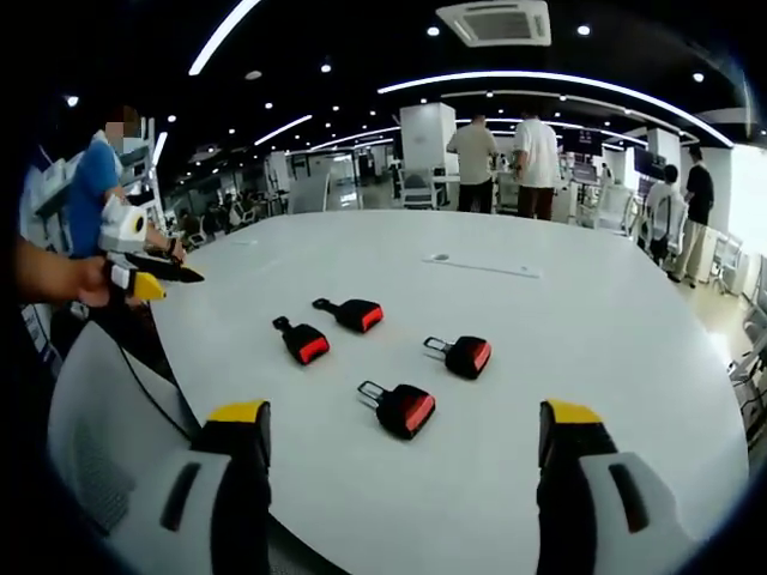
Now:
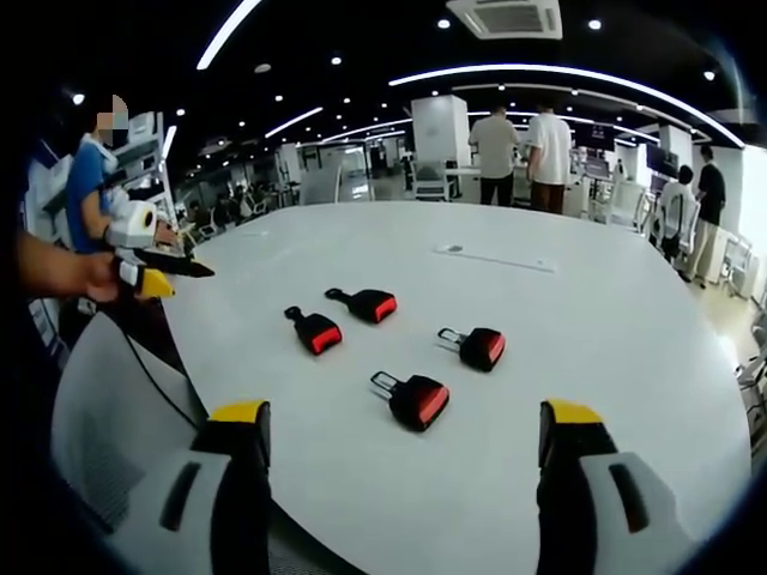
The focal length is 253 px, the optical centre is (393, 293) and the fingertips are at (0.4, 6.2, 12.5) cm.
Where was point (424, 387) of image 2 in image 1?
[410, 396]
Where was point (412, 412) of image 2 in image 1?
[398, 421]
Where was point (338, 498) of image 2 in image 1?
[328, 506]
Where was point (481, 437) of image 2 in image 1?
[468, 444]
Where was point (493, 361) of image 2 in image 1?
[478, 368]
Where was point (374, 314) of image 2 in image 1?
[361, 324]
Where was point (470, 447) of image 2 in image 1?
[457, 454]
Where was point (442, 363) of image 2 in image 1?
[428, 372]
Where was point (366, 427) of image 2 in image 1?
[354, 435]
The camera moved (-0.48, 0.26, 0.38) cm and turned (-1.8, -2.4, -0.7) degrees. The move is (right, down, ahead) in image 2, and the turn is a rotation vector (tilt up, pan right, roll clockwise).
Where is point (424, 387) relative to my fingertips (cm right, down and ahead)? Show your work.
In image 1: (410, 396)
Lens distortion: small
Corrected for the turn = (410, 396) rotated by (1.8, 2.4, 0.7) degrees = (419, 387)
Shift in x = 419 - 424 = -5 px, too small to triangulate
Depth by eye ~ 24.2 cm
Right of the camera ~ 3.2 cm
Down from the camera ~ 9.5 cm
From the fingertips = (right, down, depth) - fingertips = (3.2, 9.5, 24.2) - (0.4, 6.2, 12.5) = (2.8, 3.3, 11.7) cm
Is that point where the fingertips would close? no
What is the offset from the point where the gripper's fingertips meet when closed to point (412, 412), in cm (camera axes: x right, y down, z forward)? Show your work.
In image 1: (398, 421)
Lens distortion: small
Corrected for the turn = (398, 421) rotated by (1.8, 2.4, 0.7) degrees = (407, 411)
Shift in x = 407 - 412 = -5 px, too small to triangulate
Depth by eye ~ 22.3 cm
Right of the camera ~ 1.8 cm
Down from the camera ~ 11.5 cm
From the fingertips = (right, down, depth) - fingertips = (1.8, 11.5, 22.3) - (0.4, 6.2, 12.5) = (1.4, 5.3, 9.8) cm
Is that point where the fingertips would close? no
